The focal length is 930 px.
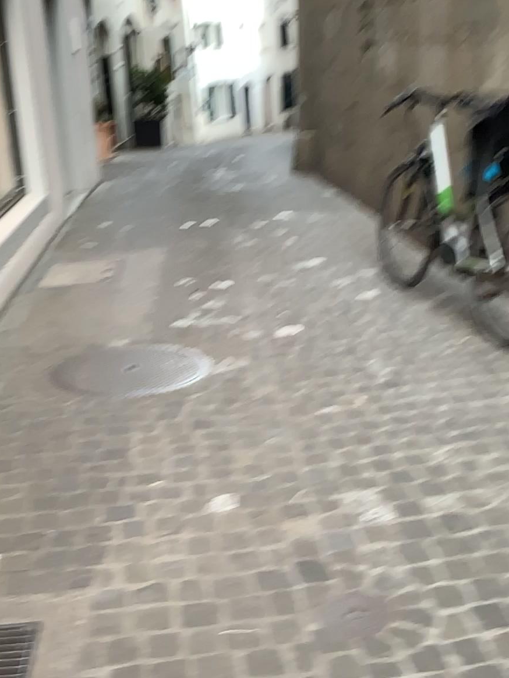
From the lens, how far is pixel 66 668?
90.0 inches

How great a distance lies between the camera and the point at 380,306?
4813 mm

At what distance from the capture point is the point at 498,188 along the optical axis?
4.00 meters

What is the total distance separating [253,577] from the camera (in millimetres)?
2591

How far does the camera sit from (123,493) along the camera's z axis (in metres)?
3.09

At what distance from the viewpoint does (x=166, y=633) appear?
7.81 feet

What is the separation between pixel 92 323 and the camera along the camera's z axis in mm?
4830

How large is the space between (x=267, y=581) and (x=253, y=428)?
998 mm

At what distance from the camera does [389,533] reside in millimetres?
2743

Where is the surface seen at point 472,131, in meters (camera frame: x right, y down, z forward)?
(0.95, -0.91, 4.03)

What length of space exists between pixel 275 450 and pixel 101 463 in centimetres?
62

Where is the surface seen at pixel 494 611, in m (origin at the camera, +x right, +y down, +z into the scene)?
(0.60, 0.68, 2.35)

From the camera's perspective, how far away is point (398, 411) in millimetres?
3549

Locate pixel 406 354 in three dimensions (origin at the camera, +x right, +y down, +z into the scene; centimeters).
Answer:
(67, 7, 411)
